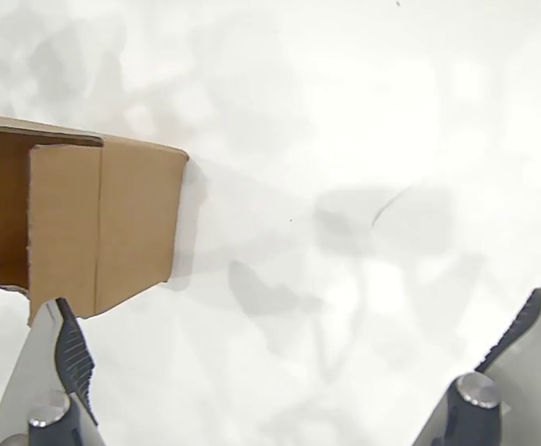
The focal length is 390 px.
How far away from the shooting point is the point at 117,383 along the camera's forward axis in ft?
0.90

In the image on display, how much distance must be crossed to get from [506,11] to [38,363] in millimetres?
236

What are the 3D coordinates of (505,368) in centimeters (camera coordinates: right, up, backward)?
(5.1, -3.1, -7.8)

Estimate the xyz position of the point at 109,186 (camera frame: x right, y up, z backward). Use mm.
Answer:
(-73, 16, -174)

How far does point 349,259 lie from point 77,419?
0.548 ft

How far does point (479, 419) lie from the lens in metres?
0.07

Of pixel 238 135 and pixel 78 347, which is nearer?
pixel 78 347

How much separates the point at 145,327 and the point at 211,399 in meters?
0.07

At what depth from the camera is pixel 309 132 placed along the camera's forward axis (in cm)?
21.7

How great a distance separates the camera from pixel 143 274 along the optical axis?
21.5 cm

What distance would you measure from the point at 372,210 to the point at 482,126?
6.8 cm

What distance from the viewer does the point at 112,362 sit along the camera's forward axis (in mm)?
273

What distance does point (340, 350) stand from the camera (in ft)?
0.74

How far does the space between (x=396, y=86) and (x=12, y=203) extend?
0.21 meters

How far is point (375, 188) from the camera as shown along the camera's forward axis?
21.0 cm

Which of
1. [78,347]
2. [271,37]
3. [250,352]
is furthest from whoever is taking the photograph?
[250,352]

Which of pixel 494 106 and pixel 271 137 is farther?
pixel 271 137

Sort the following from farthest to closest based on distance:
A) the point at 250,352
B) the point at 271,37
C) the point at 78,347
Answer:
the point at 250,352 > the point at 271,37 > the point at 78,347

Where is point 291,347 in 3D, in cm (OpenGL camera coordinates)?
(1.1, -7.7, -23.4)

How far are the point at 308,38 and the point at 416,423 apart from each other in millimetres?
228

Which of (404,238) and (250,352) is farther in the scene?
(250,352)

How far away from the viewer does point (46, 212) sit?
5.74 inches

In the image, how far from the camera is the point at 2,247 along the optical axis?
208 mm
